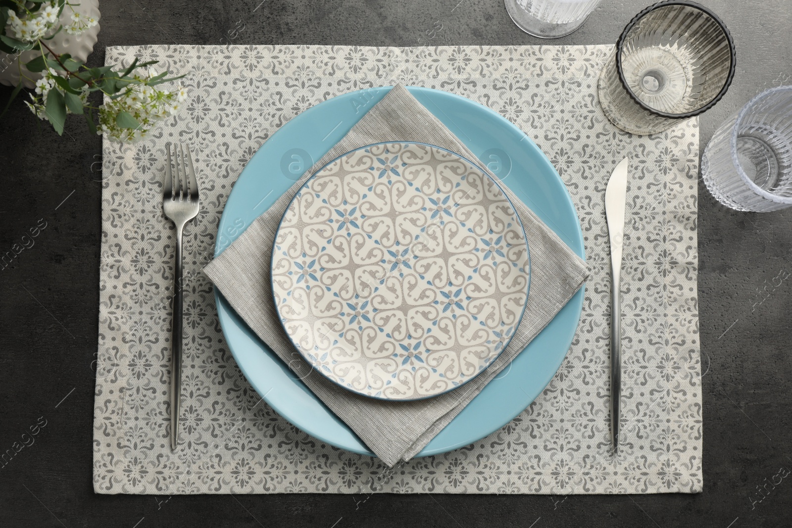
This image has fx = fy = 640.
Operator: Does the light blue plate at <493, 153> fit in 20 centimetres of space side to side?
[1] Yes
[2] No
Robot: [2] No
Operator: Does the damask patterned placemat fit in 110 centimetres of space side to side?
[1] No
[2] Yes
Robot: [2] Yes
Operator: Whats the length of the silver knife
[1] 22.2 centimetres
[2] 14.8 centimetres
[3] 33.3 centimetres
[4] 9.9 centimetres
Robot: [1] 22.2 centimetres
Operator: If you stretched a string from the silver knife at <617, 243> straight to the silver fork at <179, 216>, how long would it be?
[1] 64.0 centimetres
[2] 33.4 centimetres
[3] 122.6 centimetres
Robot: [2] 33.4 centimetres
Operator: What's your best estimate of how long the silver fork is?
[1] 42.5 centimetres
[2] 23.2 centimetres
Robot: [2] 23.2 centimetres
